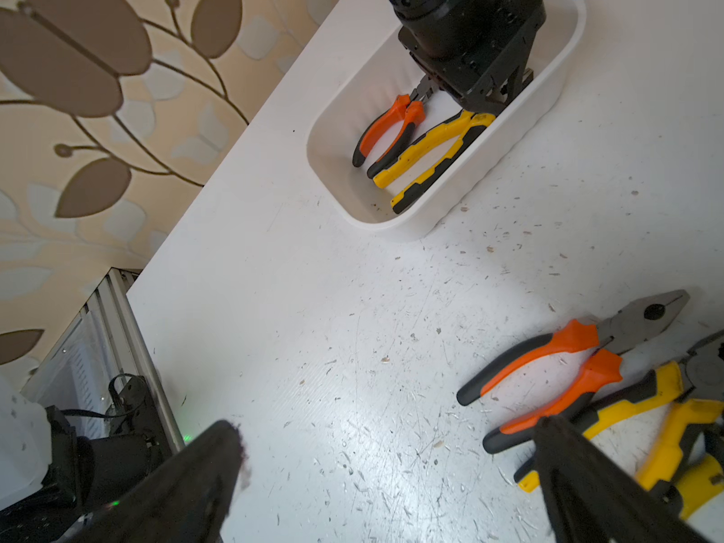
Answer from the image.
Moving straight along its axis, the tool tip reaches the level of the pliers at (648, 315) after 0.108 m.
With respect to the fingers, the pliers at (648, 315) is located on the right.
